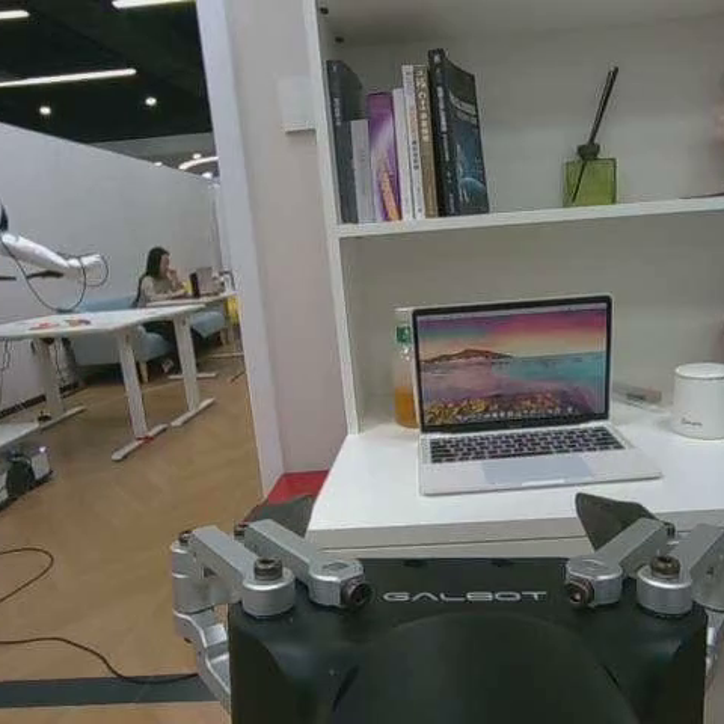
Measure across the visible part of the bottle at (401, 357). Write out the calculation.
Actual size ≈ 20.1 cm
Opposite edges: (399, 308), (406, 425)
Size in the image = √((406 − 399)² + (425 − 308)²) = 117 px
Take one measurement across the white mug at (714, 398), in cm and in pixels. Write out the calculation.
Actual size ≈ 10.8 cm
Opposite edges: (714, 364), (714, 438)
Size in the image = 438 − 364 = 74 px
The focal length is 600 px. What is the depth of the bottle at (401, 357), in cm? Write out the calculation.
Distance = focal length × actual size ÷ size in the image = 600 × 20.1 ÷ 117 = 103.1 cm
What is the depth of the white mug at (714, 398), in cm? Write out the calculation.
Distance = focal length × actual size ÷ size in the image = 600 × 10.8 ÷ 74 = 87.6 cm
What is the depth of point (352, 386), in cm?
99.1
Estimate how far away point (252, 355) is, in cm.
123.6
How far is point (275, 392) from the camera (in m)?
1.256
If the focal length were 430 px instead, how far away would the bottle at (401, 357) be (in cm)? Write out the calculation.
Distance = focal length × actual size ÷ size in the image = 430 × 20.1 ÷ 117 = 73.9 cm
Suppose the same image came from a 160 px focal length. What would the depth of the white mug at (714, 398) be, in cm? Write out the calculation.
Distance = focal length × actual size ÷ size in the image = 160 × 10.8 ÷ 74 = 23.4 cm
